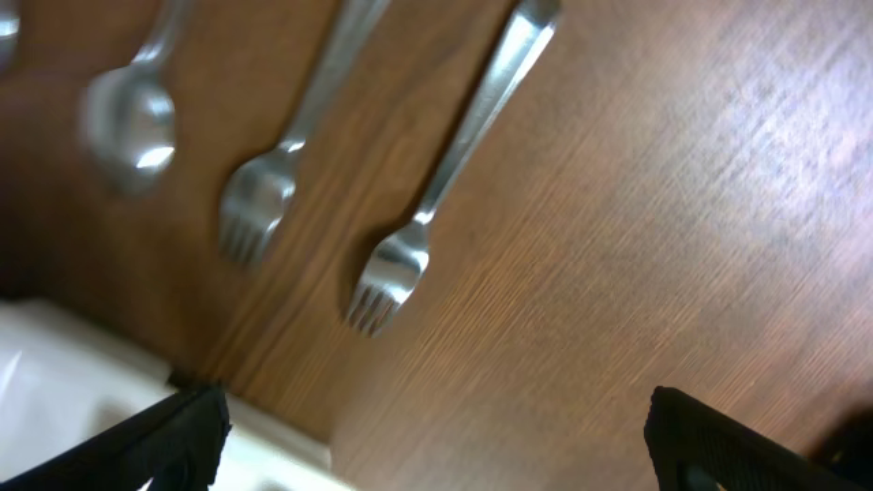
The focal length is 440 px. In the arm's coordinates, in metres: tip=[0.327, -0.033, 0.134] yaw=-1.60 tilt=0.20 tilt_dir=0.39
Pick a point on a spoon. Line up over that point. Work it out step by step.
Spoon: pixel (128, 111)
Going straight down, the gripper lands at: (456, 246)
Offset right in the picture ≈ -0.158 m
Offset up in the picture ≈ 0.068 m
Picture right, in the arm's axes = (cos(yaw), sin(yaw)) = (cos(-1.60), sin(-1.60)) = (-0.029, -1.000)
Picture up, in the arm's axes = (-sin(yaw), cos(yaw)) = (1.000, -0.029)
Move = offset right × picture right + offset up × picture up = -0.158 × (-0.029, -1.000) + 0.068 × (1.000, -0.029) = (0.073, 0.156) m
Goal = tip + move = (0.327, -0.033) + (0.073, 0.156) = (0.400, 0.123) m
Length of the move = √(0.073² + 0.156²) = 0.172 m
Lined up already (within 0.02 m)? 0.172 ≥ 0.02, so no
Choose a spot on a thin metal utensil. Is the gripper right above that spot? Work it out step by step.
Thin metal utensil: pixel (396, 266)
Going straight down, the gripper lands at: (456, 246)
Offset right in the picture ≈ -0.032 m
Offset up in the picture ≈ -0.011 m
Picture right, in the arm's axes = (cos(yaw), sin(yaw)) = (cos(-1.60), sin(-1.60)) = (-0.029, -1.000)
Picture up, in the arm's axes = (-sin(yaw), cos(yaw)) = (1.000, -0.029)
Move = offset right × picture right + offset up × picture up = -0.032 × (-0.029, -1.000) + (-0.011) × (1.000, -0.029) = (-0.010, 0.032) m
Goal = tip + move = (0.327, -0.033) + (-0.010, 0.032) = (0.317, -0.001) m
Length of the move = √((-0.010)² + 0.032²) = 0.034 m
Lined up (within 0.02 m)? 0.034 ≥ 0.02, so no
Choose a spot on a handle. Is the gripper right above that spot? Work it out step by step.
Handle: pixel (528, 32)
Going straight down, the gripper lands at: (456, 246)
Offset right in the picture ≈ 0.031 m
Offset up in the picture ≈ 0.102 m
Picture right, in the arm's axes = (cos(yaw), sin(yaw)) = (cos(-1.60), sin(-1.60)) = (-0.029, -1.000)
Picture up, in the arm's axes = (-sin(yaw), cos(yaw)) = (1.000, -0.029)
Move = offset right × picture right + offset up × picture up = 0.031 × (-0.029, -1.000) + 0.102 × (1.000, -0.029) = (0.101, -0.034) m
Goal = tip + move = (0.327, -0.033) + (0.101, -0.034) = (0.428, -0.067) m
Length of the move = √(0.101² + (-0.034)²) = 0.107 m
Lined up (within 0.02 m)? 0.107 ≥ 0.02, so no
